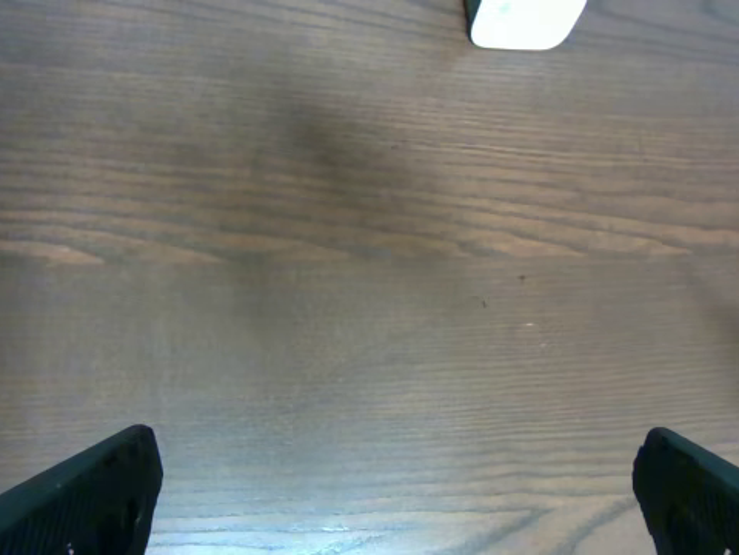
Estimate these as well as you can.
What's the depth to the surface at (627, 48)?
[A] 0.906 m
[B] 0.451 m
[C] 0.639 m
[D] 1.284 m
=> [B] 0.451 m
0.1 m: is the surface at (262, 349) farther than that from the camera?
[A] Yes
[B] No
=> [A] Yes
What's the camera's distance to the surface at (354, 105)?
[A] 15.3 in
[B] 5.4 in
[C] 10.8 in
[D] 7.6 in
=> [A] 15.3 in
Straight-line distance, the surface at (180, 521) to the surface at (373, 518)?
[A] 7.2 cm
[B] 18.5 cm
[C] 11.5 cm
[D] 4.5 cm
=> [C] 11.5 cm
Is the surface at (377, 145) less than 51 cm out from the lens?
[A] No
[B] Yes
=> [B] Yes
